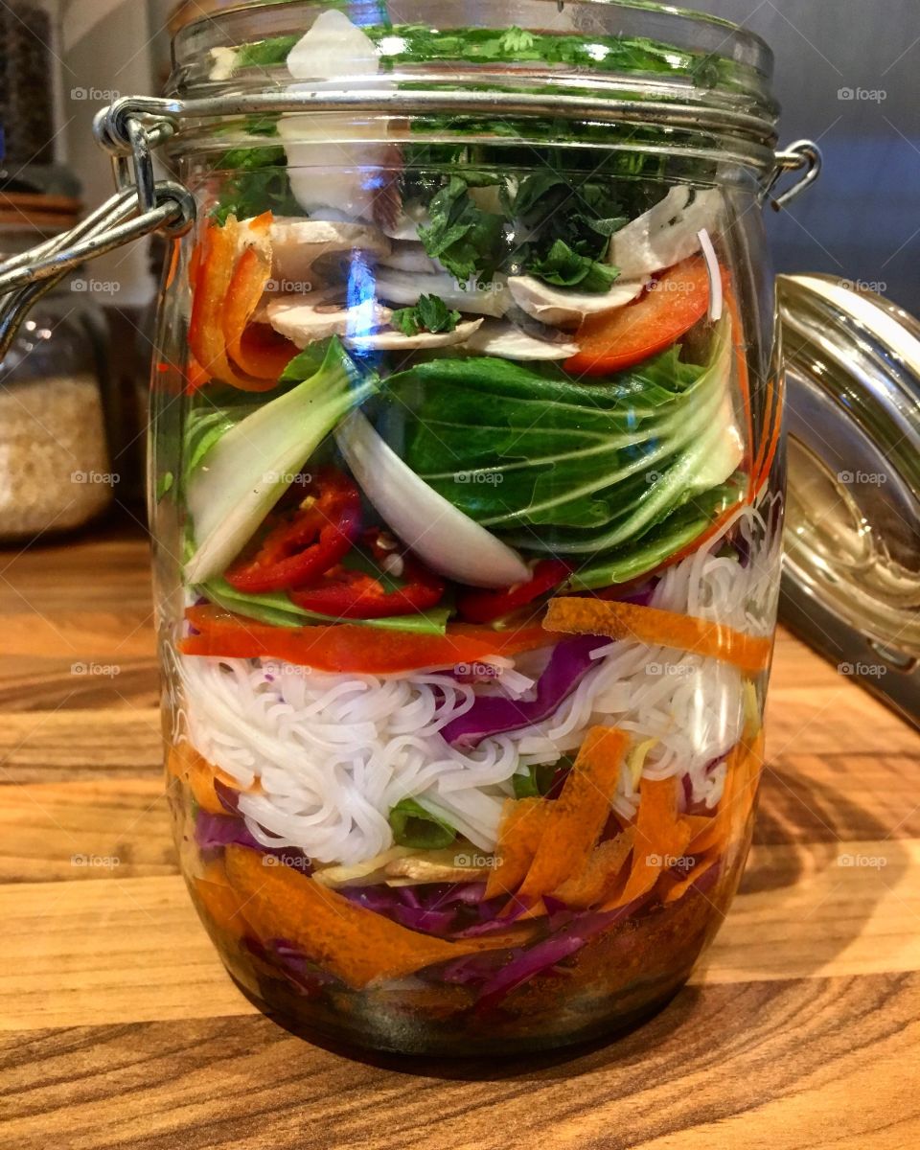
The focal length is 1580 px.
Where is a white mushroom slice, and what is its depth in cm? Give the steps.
Position in the image: (333, 131)
Edge pixels: (332, 10), (333, 207)
Apparent size = √((333 − 332)² + (207 − 10)²) = 197 px
Actual size ≈ 3.3 cm
Depth = focal length × actual size ÷ apparent size = 1580 × 3.3 ÷ 197 = 26.5 cm
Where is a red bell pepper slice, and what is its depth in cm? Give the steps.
Position in the image: (352, 644)
Edge pixels: (179, 640), (556, 640)
Apparent size = 556 − 179 = 377 px
Actual size ≈ 6.3 cm
Depth = focal length × actual size ÷ apparent size = 1580 × 6.3 ÷ 377 = 26.4 cm
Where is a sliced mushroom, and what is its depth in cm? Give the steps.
Position in the image: (352, 323)
Edge pixels: (263, 311), (470, 337)
Apparent size = √((470 − 263)² + (337 − 311)²) = 209 px
Actual size ≈ 3.5 cm
Depth = focal length × actual size ÷ apparent size = 1580 × 3.5 ÷ 209 = 26.5 cm
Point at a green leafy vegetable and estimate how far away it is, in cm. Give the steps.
Position in the image: (570, 445)
Edge pixels: (404, 445), (740, 445)
Apparent size = 740 − 404 = 336 px
Actual size ≈ 5.6 cm
Depth = focal length × actual size ÷ apparent size = 1580 × 5.6 ÷ 336 = 26.3 cm
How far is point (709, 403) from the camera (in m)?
0.280
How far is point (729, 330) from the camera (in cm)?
28.8
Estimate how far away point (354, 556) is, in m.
0.265
